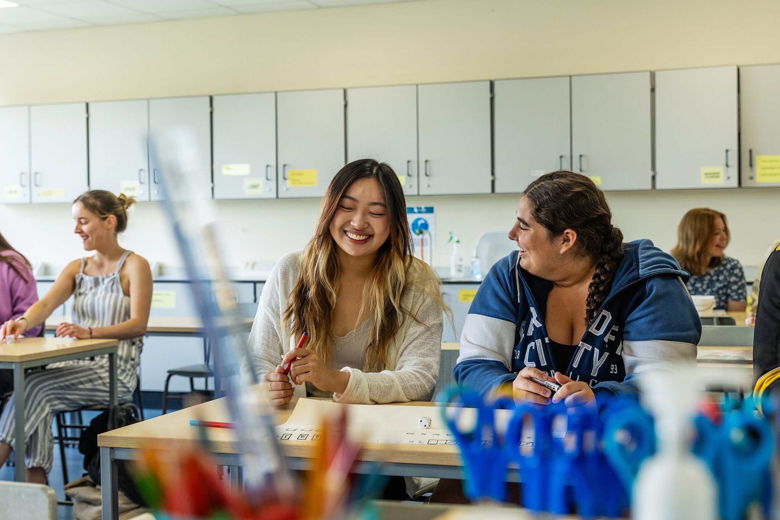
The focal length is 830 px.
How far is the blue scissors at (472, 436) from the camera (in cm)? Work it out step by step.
Edges: (477, 391), (470, 499)
Real span across the line of sight ≈ 10.0 cm
Span in the image = √((477 − 470)² + (499 − 391)²) = 108 px
Depth = focal length × real span / span in the image = 830 × 10.0 / 108 = 76.9 cm
